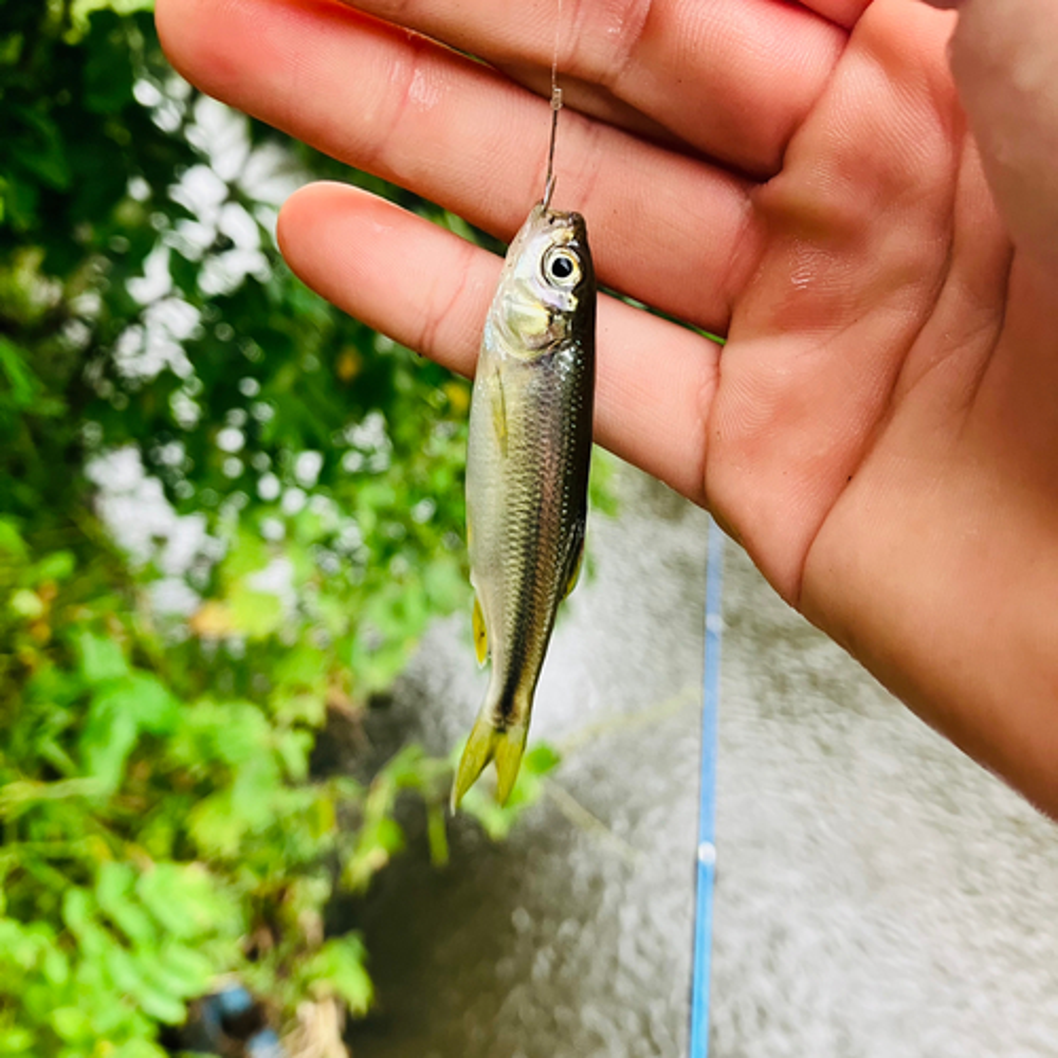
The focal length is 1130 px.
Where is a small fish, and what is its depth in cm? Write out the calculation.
Location: (525, 472)
Endpoints: (500, 803), (551, 185)
Size in the image = √((551 − 500)² + (803 − 185)²) = 620 px
Real size ≈ 7.9 cm
Distance = focal length × real size ÷ size in the image = 1130 × 7.9 ÷ 620 = 14.4 cm
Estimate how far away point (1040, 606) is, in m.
0.125
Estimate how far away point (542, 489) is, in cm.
14.4
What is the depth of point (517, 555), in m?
0.146
